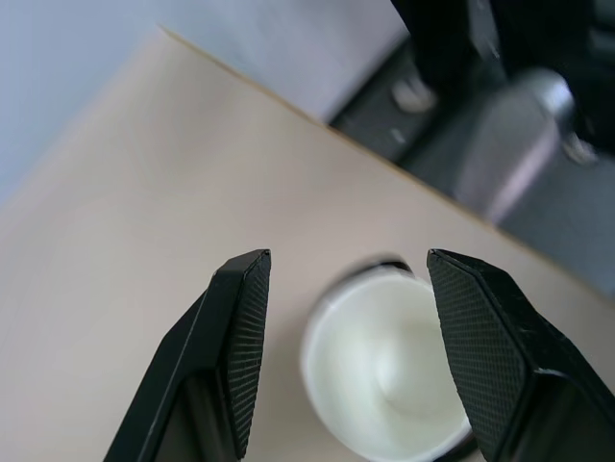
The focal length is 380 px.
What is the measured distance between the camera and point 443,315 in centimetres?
9.4

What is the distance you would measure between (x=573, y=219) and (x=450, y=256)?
1.008 meters

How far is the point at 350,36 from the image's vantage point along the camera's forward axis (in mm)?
907

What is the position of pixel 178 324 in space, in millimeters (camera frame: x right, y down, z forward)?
(-23, 17, 68)

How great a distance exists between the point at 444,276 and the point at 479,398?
2.9 centimetres

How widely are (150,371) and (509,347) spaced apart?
60 millimetres

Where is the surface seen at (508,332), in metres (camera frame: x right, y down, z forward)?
(0.034, 0.017, 0.063)

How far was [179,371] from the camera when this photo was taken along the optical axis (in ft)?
0.194

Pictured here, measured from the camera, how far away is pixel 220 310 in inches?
2.68

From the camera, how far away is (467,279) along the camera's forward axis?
0.259 feet

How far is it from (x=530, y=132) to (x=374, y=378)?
0.954ft

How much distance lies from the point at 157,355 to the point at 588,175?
1.113 m

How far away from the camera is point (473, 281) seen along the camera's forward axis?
0.076 m

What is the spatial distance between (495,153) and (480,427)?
1.281ft

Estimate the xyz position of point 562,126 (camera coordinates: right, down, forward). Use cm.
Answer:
(24.4, -10.2, 35.7)

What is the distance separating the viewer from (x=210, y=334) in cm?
6.4

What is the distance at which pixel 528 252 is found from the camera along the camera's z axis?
0.270 meters

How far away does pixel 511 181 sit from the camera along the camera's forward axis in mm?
411
